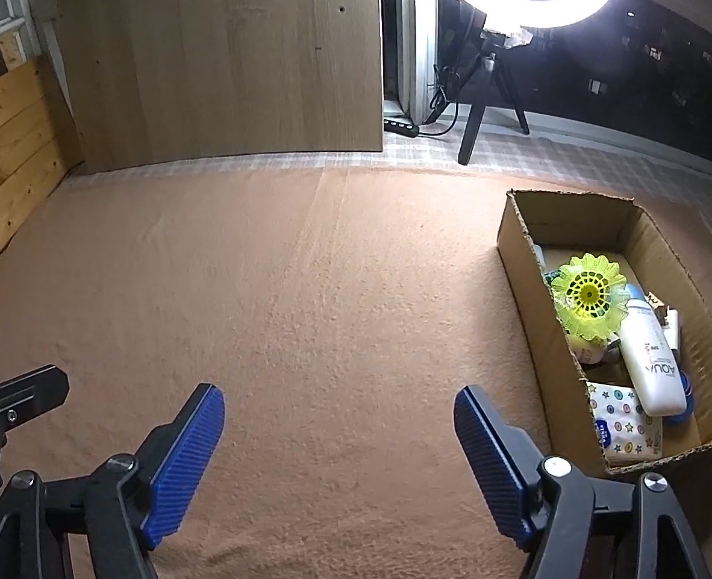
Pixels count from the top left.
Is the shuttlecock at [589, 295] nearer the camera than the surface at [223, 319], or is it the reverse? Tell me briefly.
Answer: Should be the shuttlecock at [589, 295].
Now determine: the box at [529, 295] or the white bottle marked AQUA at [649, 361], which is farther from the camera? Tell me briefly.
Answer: The box.
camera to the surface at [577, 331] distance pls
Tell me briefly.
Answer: Roughly 0.243 m.
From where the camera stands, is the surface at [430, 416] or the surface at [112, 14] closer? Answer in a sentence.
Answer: The surface at [430, 416] is in front.
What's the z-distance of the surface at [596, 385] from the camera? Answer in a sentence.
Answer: I'd estimate 0.210 m.
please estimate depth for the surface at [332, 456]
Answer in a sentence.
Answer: I'd say 0.227 m.
